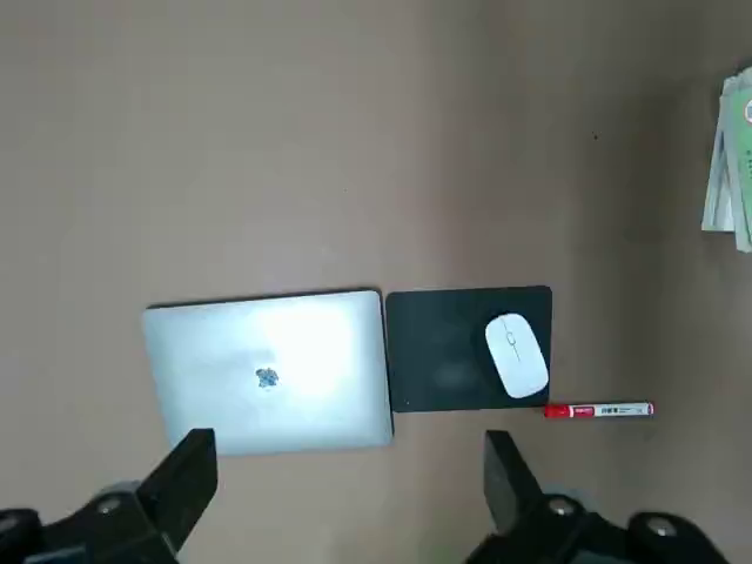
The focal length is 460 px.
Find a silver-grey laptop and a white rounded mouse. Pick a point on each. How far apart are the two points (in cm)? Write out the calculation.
Silver-grey laptop: pixel (283, 375), depth ≈ 58.5 cm
White rounded mouse: pixel (510, 337), depth ≈ 55.8 cm
Offset in the image plane ≈ 28.8 cm
Depth offset = 58.5 - 55.8 = 2.7 cm
Distance = sqrt(offset in the image plane^2 + depth offset^2) = sqrt(28.8^2 + 2.7^2) = 28.9 cm
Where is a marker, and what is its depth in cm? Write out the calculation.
Pixel: (643, 408)
Edge pixels: (544, 411), (653, 409)
Size in pixels = sqrt((653 - 544)^2 + (411 - 409)^2) = 109 px
Physical size ≈ 14.3 cm
Distance = focal length * physical size / size in pixels = 460 * 14.3 / 109 = 60.3 cm
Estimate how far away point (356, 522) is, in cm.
64.1
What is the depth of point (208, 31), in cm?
51.3
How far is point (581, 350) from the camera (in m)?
0.582
